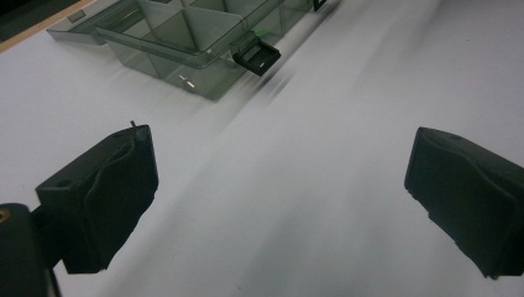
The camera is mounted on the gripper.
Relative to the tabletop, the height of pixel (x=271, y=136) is 0cm.
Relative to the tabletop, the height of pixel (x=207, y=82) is 2cm.
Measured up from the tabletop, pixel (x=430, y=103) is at 0cm.
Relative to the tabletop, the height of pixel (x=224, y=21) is 4cm.
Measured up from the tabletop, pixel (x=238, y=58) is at 3cm.
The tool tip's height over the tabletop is 4cm.
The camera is 13cm above the tabletop.
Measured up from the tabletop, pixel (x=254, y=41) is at 3cm.
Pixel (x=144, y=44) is 4cm above the tabletop.
